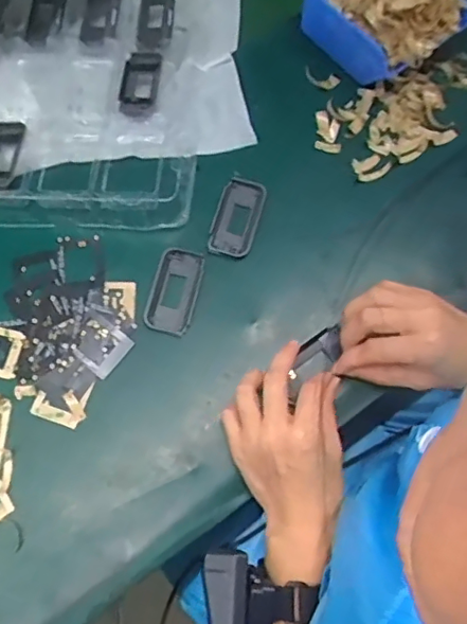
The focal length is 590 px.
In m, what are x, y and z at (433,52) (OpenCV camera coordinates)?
(0.194, -0.252, 0.571)

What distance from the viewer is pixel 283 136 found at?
22.38 inches

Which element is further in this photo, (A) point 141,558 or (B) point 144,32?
(B) point 144,32

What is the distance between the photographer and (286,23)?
60.6cm

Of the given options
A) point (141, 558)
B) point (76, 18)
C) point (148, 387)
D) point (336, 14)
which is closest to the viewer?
point (141, 558)

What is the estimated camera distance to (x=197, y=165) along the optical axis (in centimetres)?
55.8

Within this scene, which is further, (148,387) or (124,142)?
(124,142)

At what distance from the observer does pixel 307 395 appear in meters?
0.437

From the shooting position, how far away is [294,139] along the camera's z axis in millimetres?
568

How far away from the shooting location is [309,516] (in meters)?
0.423

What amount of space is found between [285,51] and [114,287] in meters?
0.292

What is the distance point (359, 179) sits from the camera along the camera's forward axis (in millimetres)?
555

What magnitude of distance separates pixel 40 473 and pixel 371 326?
279mm

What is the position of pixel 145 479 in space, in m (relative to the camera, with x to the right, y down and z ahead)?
(-0.068, 0.130, 0.464)

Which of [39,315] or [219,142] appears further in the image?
[219,142]

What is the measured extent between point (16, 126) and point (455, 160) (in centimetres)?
42.1

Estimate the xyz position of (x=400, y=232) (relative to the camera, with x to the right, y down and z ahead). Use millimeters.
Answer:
(159, -76, 566)

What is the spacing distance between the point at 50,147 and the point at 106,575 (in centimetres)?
38.3

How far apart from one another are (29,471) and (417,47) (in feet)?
1.678

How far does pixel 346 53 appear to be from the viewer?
0.561 metres

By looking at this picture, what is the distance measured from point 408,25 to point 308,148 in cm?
15.0

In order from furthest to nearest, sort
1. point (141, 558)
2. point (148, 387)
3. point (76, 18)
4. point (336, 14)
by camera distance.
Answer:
1. point (76, 18)
2. point (336, 14)
3. point (148, 387)
4. point (141, 558)

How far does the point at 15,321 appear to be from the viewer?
49.7 centimetres
